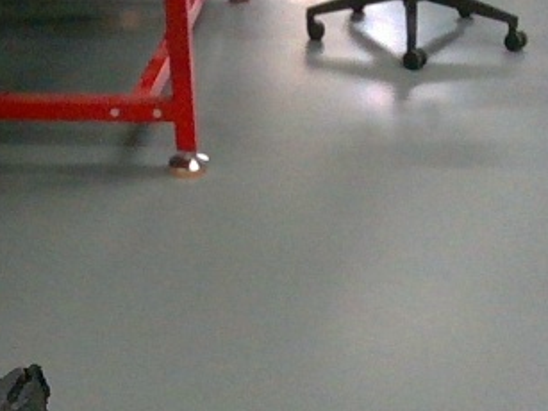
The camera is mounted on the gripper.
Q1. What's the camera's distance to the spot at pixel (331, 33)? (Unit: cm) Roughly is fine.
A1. 229 cm

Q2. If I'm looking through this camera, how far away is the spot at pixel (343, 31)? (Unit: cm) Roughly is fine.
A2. 231 cm

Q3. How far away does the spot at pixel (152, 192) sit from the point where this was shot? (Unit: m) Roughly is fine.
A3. 1.36 m

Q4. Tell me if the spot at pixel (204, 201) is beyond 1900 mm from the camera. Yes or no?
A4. no

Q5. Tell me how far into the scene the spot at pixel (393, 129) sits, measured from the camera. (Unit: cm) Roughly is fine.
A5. 162 cm

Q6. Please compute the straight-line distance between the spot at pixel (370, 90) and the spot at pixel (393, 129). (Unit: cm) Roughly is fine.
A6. 25 cm

